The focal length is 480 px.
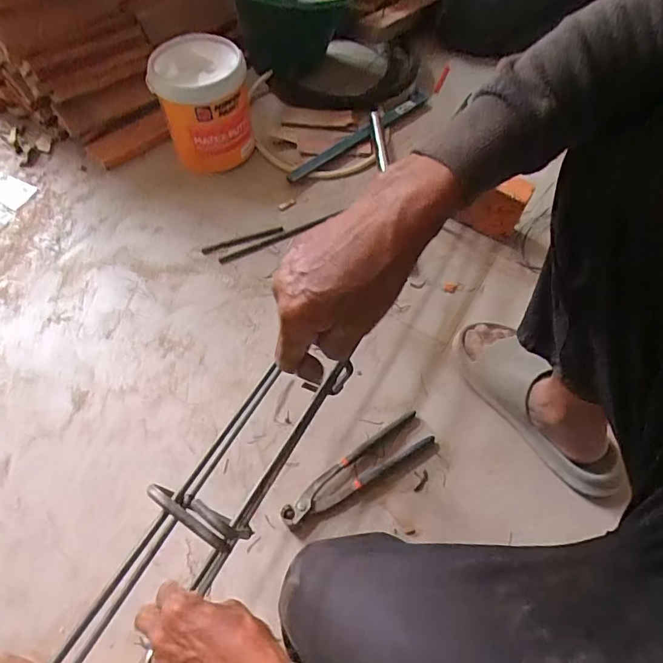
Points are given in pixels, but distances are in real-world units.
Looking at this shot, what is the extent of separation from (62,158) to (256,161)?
348 millimetres

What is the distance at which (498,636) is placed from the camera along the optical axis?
35.0 cm

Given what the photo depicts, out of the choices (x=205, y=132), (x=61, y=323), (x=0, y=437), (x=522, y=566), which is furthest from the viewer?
(x=205, y=132)

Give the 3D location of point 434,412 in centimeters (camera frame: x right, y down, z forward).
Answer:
(14.3, 11.2, 67.1)

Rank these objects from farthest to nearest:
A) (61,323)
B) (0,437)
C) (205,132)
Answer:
(205,132)
(61,323)
(0,437)

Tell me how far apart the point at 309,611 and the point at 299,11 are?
91.5 cm

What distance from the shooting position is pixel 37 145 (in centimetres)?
87.1

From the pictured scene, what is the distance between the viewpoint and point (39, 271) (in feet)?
2.455

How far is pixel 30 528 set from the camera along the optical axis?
0.568 metres

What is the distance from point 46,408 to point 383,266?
55.4 cm

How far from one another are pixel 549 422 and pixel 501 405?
0.075m

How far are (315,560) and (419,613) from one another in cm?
12.0

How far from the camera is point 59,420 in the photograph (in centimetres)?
63.2

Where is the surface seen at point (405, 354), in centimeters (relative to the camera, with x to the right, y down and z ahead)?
(10.9, 3.4, 71.0)

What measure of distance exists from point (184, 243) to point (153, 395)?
0.882ft

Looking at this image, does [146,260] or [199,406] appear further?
[146,260]

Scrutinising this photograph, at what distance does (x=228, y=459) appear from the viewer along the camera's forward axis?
618mm

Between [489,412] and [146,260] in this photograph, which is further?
[146,260]

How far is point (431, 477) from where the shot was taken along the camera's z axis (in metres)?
0.628

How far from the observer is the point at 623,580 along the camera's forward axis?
335 millimetres

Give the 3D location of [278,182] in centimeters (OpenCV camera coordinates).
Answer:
(-9.5, -26.7, 86.5)

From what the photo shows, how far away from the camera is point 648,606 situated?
32.2 centimetres

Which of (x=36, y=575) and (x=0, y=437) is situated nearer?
(x=36, y=575)
